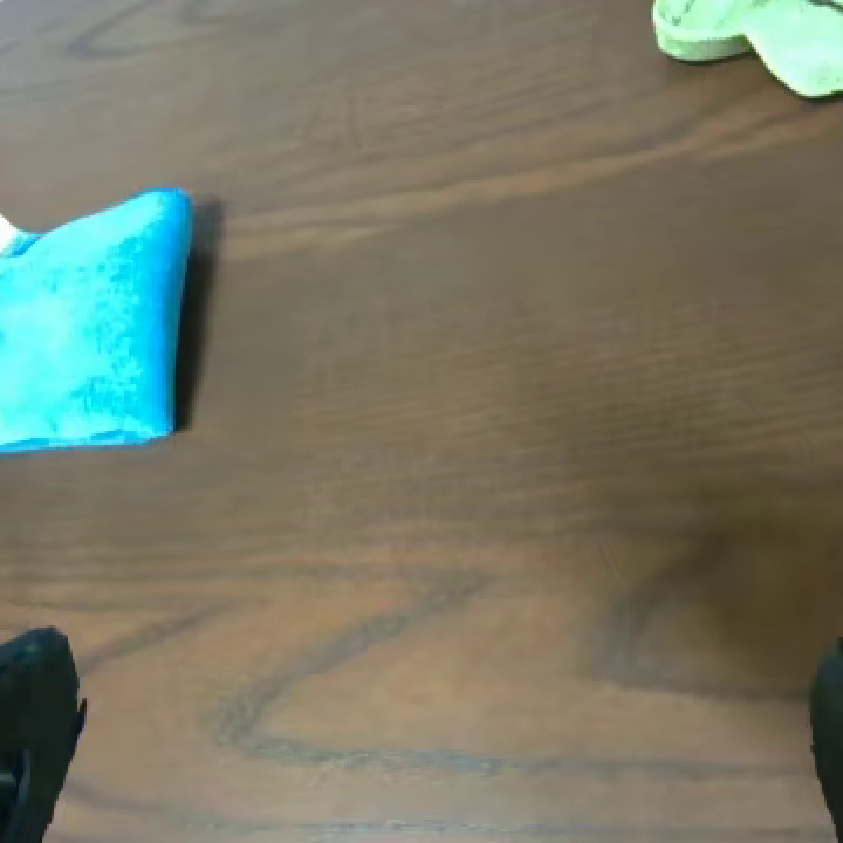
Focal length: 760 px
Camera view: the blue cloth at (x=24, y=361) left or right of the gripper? Left
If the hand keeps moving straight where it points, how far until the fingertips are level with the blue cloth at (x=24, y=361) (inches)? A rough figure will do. 10 in
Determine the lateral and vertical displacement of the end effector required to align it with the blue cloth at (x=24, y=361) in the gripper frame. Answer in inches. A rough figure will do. Left: 7 in; down: 2 in
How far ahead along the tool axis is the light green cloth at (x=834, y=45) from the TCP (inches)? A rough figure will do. 11 in
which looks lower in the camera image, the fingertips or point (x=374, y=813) Point (x=374, y=813)
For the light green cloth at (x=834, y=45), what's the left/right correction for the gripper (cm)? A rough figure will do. Right: 17 cm
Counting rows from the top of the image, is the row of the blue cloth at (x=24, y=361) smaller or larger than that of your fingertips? Smaller
